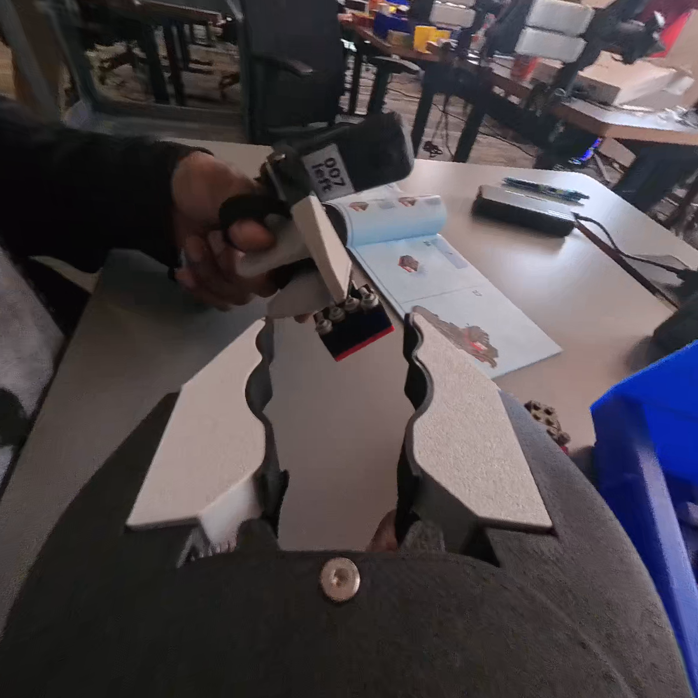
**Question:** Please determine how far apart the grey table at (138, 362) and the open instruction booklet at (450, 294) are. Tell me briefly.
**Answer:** Just about 278mm.

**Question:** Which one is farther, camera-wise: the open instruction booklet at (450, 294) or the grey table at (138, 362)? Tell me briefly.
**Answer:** The more distant is the open instruction booklet.

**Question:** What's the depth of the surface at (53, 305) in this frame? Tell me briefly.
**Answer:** 238mm.

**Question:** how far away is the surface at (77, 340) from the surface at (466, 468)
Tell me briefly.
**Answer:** About 272mm apart.

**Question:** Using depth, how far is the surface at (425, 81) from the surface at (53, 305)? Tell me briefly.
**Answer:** Best guess: 2620mm.

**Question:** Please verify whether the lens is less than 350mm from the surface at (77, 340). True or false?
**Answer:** True

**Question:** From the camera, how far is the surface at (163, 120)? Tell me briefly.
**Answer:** Somewhere near 2074mm.

